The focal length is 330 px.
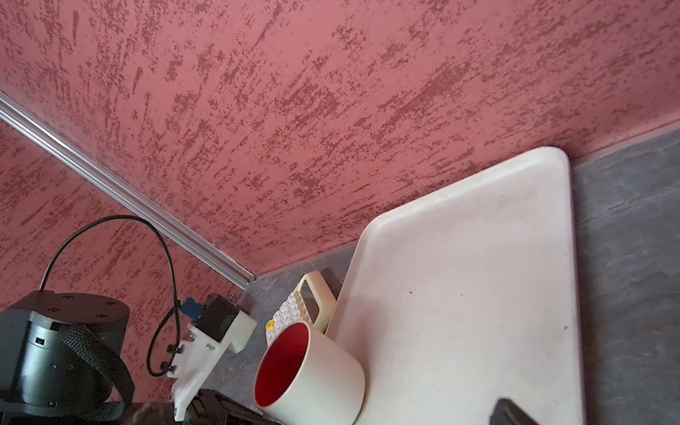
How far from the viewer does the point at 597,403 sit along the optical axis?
0.195m

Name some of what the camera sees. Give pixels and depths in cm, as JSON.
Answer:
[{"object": "beige tray", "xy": [468, 304], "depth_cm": 29.8}]

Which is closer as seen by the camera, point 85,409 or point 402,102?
point 85,409

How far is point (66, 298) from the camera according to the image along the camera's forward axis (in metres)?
0.229

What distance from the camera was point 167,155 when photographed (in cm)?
58.8

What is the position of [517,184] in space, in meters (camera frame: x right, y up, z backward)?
(0.177, 0.025, -0.345)

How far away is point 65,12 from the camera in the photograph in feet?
1.384

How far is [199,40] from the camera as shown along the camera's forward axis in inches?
15.10

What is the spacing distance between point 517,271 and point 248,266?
683 mm

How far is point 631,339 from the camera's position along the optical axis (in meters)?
0.204

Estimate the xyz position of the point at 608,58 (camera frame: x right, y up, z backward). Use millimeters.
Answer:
(207, 110, -275)

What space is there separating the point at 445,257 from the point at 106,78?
20.95 inches

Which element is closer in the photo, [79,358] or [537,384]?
[79,358]

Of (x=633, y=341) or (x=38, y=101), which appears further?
(x=38, y=101)

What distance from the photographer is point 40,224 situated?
2.082ft

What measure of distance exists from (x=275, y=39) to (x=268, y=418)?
35.4 cm

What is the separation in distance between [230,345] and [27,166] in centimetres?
69.1

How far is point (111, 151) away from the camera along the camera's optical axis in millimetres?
648
